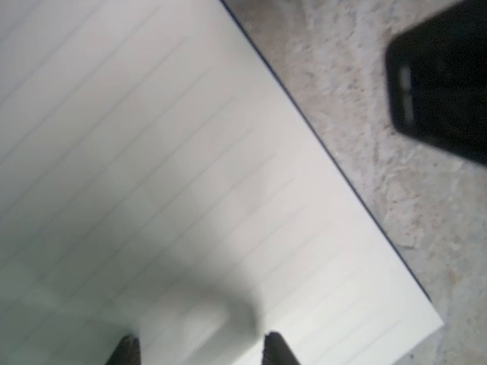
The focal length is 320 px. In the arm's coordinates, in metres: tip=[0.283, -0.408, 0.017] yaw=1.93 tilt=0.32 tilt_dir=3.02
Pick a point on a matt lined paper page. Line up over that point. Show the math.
Matt lined paper page: at (39, 170)
Going straight down, the gripper lands at: (194, 317)
Gap right in the picture ≈ -0.043 m
Gap up in the picture ≈ 0.048 m
Picture right, in the arm's axes = (cos(yaw), sin(yaw)) = (cos(1.93), sin(1.93)) = (-0.352, 0.936)
Picture up, in the arm's axes = (-sin(yaw), cos(yaw)) = (-0.936, -0.352)
Move = gap right · picture right + gap up · picture up = -0.043 · (-0.352, 0.936) + 0.048 · (-0.936, -0.352) = (-0.030, -0.057) m
New position = tip + move = (0.283, -0.408) + (-0.030, -0.057) = (0.253, -0.465) m
Length of the move = √((-0.030)² + (-0.057)²) = 0.064 m
Lined up to begin with (within 0.02 m)? 0.064 ≥ 0.02, so no
